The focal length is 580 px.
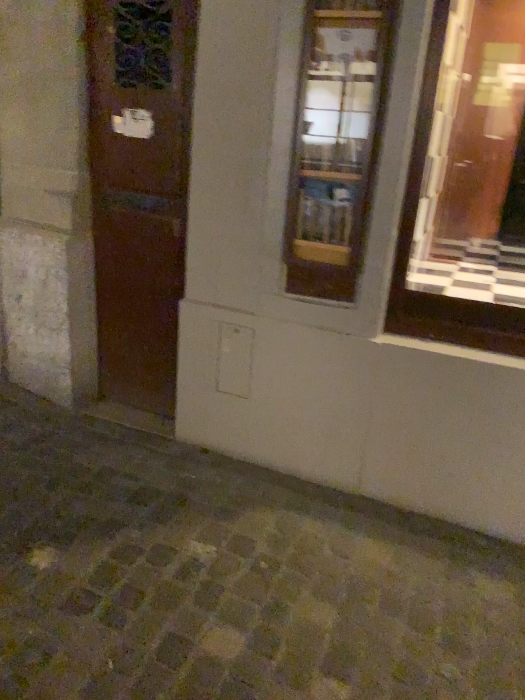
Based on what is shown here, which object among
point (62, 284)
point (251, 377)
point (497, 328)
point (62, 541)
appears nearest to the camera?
point (62, 541)

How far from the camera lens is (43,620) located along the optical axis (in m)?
1.58

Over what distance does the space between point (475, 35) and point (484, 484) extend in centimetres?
182

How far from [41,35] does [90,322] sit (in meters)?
1.18

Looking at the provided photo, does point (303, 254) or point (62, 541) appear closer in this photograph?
point (62, 541)

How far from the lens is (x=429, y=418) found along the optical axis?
2031 millimetres

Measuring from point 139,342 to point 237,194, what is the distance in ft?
2.88

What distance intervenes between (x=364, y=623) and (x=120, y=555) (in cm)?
76

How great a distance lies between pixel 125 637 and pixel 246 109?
1667 millimetres

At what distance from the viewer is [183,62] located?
2139mm

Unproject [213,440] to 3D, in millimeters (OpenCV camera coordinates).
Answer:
(-198, 403, 2391)

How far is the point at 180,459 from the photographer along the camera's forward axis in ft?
7.71

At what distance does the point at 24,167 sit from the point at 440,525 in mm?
2255

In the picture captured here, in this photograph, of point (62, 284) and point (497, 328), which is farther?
point (62, 284)

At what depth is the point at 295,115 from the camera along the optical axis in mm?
1903

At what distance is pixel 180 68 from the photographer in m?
2.15

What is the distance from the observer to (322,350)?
2.10 metres

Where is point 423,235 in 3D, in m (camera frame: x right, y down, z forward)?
(0.72, -0.48, 2.59)

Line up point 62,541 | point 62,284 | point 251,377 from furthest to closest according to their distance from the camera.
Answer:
point 62,284 → point 251,377 → point 62,541

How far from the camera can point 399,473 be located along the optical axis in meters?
2.14

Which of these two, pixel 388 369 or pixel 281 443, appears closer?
pixel 388 369

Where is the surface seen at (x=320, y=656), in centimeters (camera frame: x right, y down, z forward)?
(16, 83, 154)

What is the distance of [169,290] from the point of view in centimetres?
244
